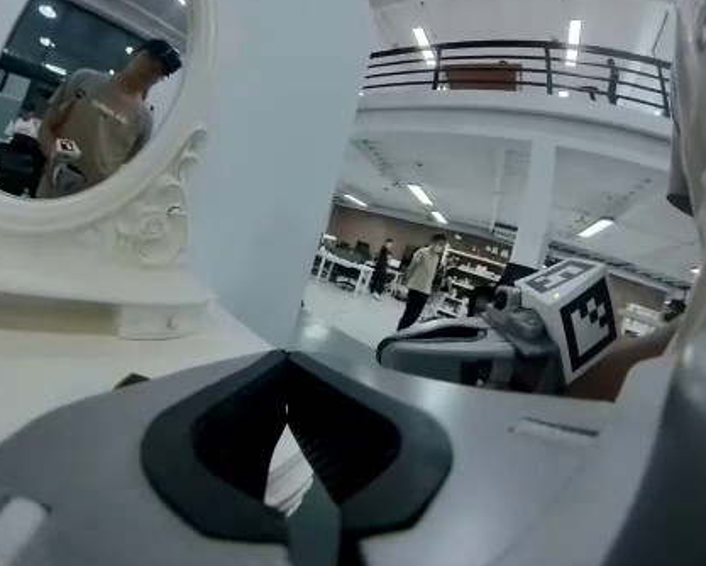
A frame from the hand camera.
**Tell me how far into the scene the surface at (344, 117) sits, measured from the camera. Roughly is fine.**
Approx. 0.87 meters.

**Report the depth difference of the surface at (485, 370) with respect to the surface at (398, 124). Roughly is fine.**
Approx. -2.53 meters.

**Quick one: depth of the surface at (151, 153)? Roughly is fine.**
Approx. 0.34 meters.

